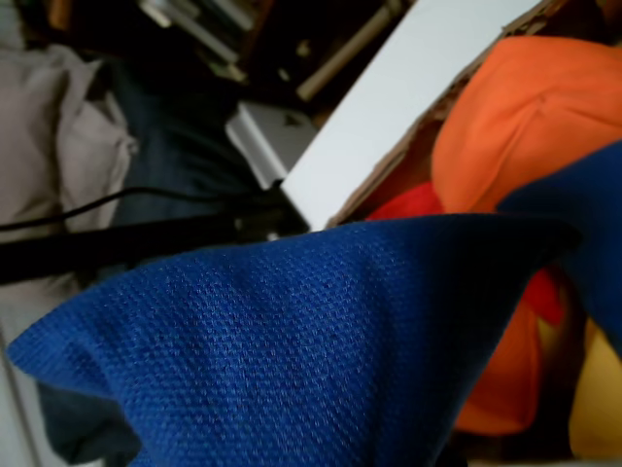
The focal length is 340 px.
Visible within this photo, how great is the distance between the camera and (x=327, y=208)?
26.4cm

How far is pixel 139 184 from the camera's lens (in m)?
0.605

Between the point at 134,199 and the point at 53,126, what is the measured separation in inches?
8.96

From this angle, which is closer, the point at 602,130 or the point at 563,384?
the point at 602,130

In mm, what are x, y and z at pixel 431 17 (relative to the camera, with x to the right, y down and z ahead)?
(72, -130, 199)

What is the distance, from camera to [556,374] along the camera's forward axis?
0.151 metres

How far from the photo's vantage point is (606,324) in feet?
0.332

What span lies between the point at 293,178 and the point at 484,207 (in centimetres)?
18.5

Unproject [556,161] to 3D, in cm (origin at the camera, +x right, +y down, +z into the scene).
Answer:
(7.8, -2.4, 10.7)

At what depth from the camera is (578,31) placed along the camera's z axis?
0.119 metres

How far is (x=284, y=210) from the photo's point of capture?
0.938 feet

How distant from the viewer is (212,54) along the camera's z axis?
50.3 centimetres

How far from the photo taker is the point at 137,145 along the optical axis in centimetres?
59.3

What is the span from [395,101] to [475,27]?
5.6 cm

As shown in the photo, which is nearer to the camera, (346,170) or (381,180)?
(381,180)

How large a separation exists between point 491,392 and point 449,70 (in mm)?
170

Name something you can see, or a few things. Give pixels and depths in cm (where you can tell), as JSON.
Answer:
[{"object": "bag", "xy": [282, 350]}, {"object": "orange beanbag", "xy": [525, 108], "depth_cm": 10.8}, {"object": "box", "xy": [428, 126], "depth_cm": 14.6}, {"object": "white table", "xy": [408, 88], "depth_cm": 21.2}, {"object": "red beanbag", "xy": [413, 202], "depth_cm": 18.2}]

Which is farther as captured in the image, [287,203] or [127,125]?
[127,125]
